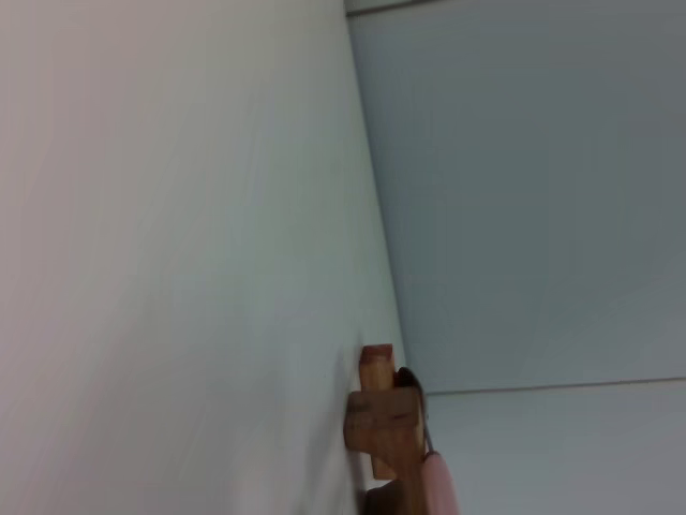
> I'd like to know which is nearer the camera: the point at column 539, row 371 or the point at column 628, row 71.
The point at column 628, row 71.
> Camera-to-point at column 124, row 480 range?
Depth: 9 centimeters.
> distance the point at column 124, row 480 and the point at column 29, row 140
My estimate is 5 centimeters.
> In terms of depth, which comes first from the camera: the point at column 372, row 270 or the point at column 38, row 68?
I'd say the point at column 38, row 68.
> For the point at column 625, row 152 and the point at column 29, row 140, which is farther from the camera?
I think the point at column 625, row 152.
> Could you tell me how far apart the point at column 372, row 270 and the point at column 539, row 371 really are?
I'd say 29 centimeters.
